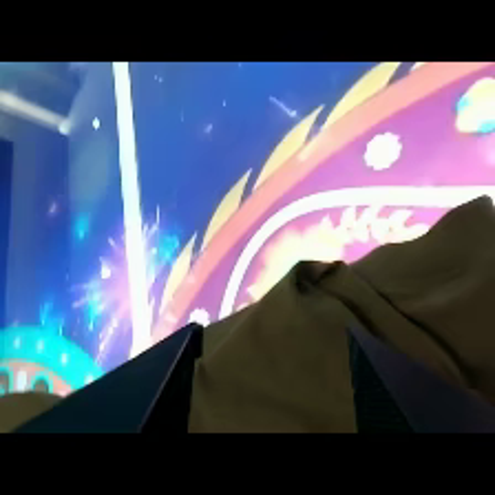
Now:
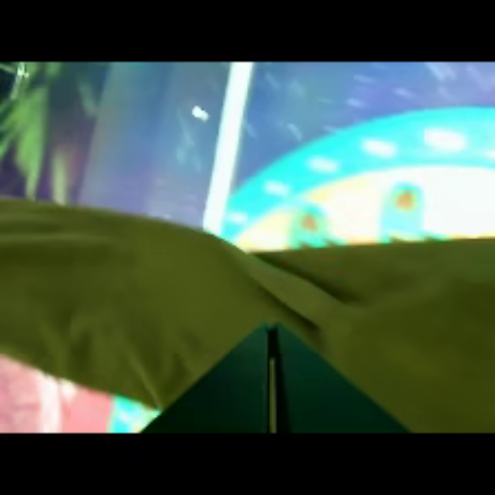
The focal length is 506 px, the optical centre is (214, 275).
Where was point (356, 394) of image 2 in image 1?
on the gripper
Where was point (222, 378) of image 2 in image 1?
on the gripper
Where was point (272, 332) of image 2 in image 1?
on the gripper
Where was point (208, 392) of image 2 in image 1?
on the gripper
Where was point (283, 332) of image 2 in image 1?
on the gripper
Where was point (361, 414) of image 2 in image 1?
on the gripper
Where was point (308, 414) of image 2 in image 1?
on the gripper
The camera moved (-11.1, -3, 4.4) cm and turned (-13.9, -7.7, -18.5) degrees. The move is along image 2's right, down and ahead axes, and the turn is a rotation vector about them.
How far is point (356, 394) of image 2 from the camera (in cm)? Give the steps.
In image 1: it moves with the camera, so can't triangulate
Depth by eye ≈ 11.5 cm
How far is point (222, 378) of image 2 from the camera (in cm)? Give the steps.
In image 1: it moves with the camera, so can't triangulate
Depth by eye ≈ 12.3 cm
